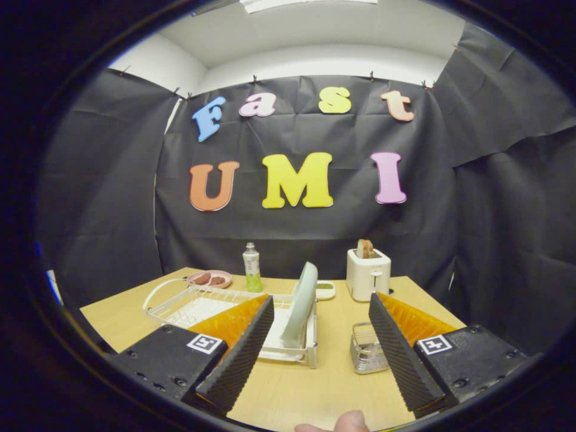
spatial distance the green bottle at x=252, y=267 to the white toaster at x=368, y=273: 40.4cm
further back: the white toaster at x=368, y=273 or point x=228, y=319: the white toaster at x=368, y=273
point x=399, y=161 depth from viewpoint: 70.1cm
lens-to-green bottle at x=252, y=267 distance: 67.7cm
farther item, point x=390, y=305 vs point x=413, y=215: point x=413, y=215
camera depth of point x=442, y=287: 66.8cm
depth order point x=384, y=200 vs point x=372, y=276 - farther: point x=384, y=200
